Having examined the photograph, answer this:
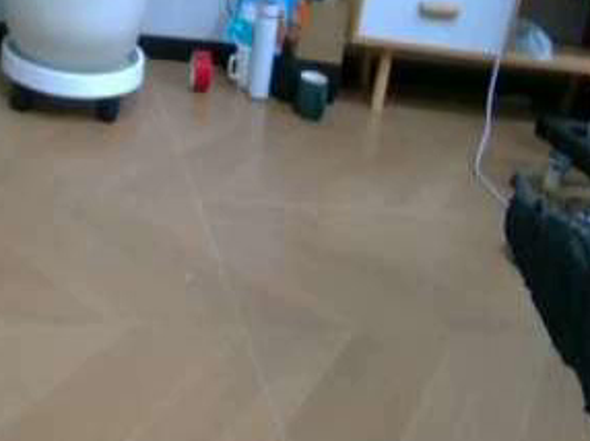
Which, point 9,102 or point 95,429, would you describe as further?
point 9,102

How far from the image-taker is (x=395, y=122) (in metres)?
2.105

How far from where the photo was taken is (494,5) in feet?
6.878

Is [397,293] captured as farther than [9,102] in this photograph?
No

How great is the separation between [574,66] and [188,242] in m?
1.443

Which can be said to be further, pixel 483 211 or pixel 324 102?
pixel 324 102

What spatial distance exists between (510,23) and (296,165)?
2.713ft

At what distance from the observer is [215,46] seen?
2179 mm

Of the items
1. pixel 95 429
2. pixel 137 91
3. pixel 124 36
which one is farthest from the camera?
pixel 137 91

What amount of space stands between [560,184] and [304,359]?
102.9cm

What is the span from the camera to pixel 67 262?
114.8 centimetres

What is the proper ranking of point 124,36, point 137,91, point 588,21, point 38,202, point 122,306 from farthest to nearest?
point 588,21
point 137,91
point 124,36
point 38,202
point 122,306

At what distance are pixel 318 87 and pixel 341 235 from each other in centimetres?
56.2

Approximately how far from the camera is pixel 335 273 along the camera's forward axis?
52.96 inches

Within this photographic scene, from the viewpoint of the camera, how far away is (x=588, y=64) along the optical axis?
2265mm

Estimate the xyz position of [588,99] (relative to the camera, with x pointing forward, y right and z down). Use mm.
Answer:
(2554, 995, -318)

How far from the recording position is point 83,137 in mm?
1566

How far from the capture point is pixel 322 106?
195.7 centimetres

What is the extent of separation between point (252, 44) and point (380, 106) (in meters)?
0.433

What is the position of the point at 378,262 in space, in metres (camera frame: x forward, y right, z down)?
(1.415, 0.161, 0.063)

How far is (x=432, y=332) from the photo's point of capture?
126.7 centimetres

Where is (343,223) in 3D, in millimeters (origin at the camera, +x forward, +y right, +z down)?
(1521, 99, 4)

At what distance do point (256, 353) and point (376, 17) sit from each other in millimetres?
1139
